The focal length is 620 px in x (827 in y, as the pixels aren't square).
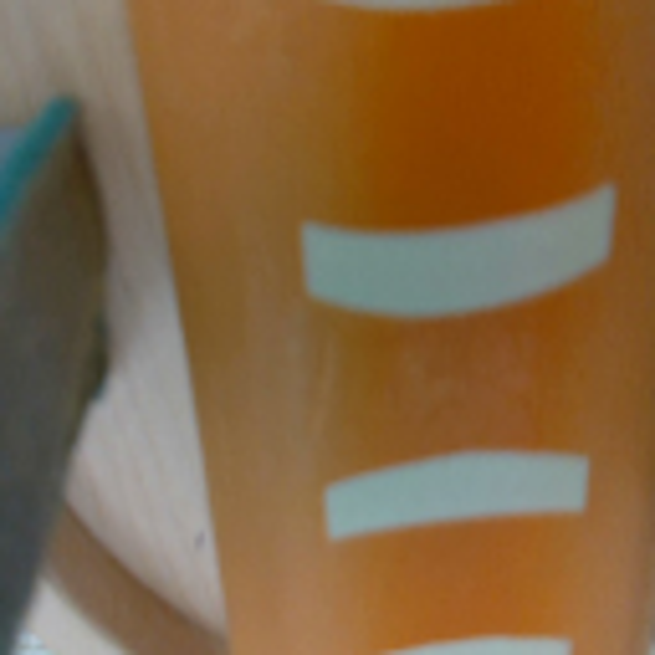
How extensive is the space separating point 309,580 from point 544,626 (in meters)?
0.02

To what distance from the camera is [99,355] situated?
73 mm

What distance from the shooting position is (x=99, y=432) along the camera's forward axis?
0.08m

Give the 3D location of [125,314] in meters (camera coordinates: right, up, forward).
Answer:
(-0.023, 0.002, 0.071)

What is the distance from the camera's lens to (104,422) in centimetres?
7.8

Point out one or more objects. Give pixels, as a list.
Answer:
- loaf (411, 335)

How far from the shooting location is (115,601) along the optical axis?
84 millimetres

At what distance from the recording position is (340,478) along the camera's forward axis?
0.05 meters

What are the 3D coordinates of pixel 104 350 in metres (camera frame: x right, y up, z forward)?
(-0.026, -0.001, 0.073)

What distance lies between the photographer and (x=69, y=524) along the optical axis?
8.3 centimetres

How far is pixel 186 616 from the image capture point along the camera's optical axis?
0.292 feet

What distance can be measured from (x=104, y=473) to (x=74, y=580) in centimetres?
1.1

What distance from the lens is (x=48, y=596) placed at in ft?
0.26
